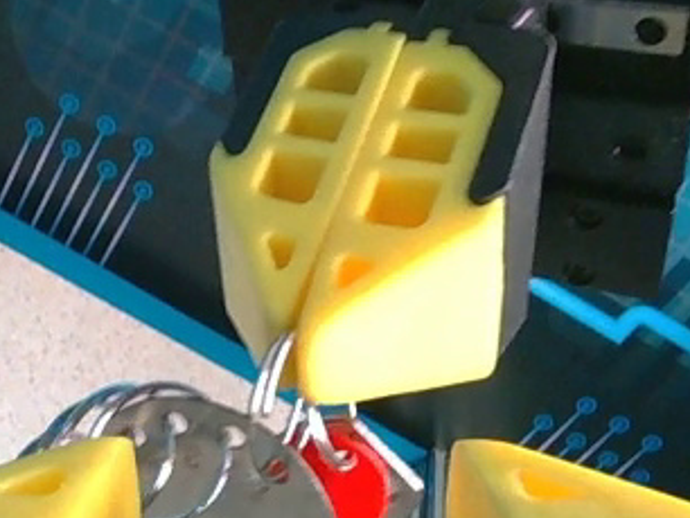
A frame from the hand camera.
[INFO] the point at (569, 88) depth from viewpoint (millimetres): 180
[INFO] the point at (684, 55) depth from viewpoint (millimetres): 171
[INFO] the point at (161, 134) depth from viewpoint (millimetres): 740
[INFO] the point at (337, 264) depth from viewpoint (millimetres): 132
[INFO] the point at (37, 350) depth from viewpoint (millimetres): 699
